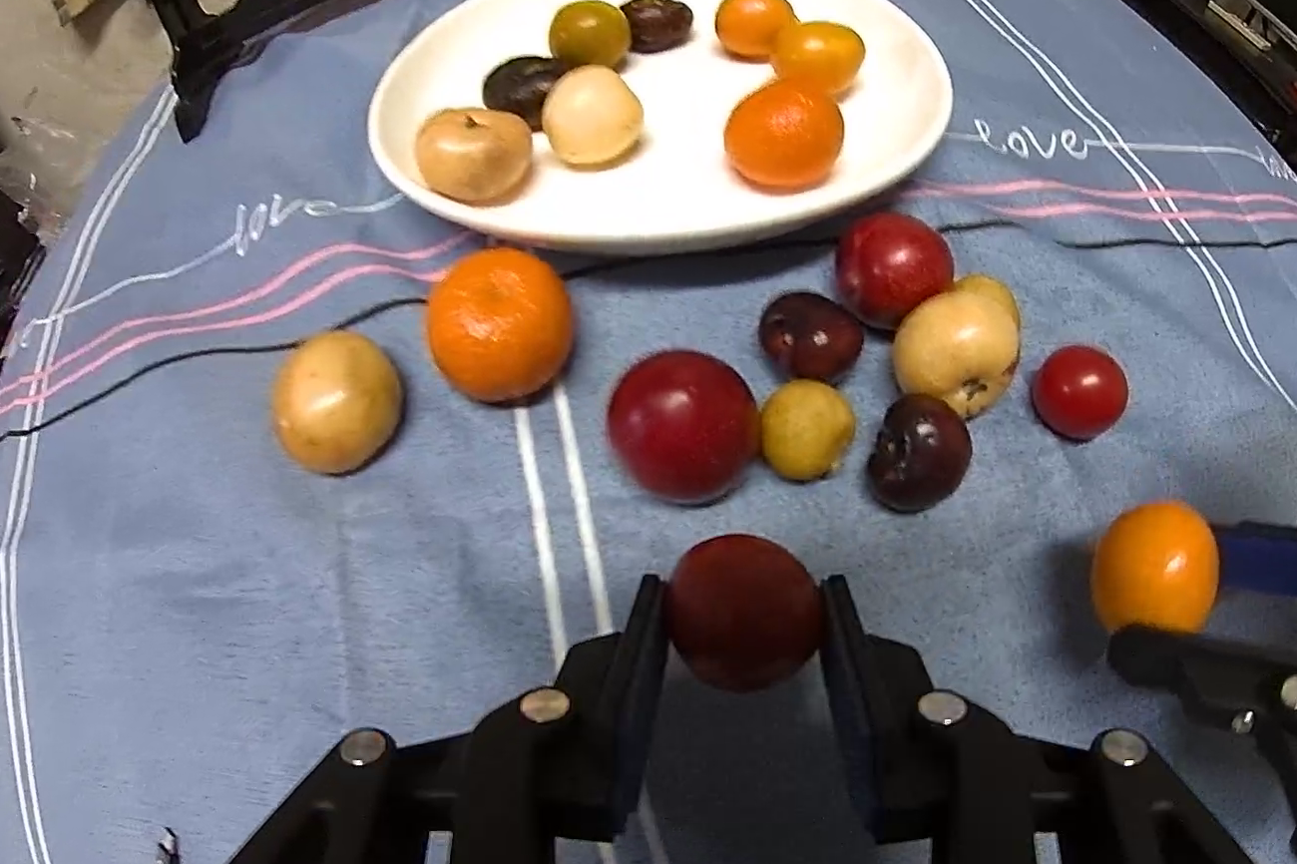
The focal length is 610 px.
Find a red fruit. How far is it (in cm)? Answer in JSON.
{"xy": [743, 613], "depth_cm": 10.5}
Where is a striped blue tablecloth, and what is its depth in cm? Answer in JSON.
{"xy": [242, 601], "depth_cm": 14.3}
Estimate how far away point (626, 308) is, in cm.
19.9
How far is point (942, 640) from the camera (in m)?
0.158
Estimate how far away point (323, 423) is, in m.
0.152
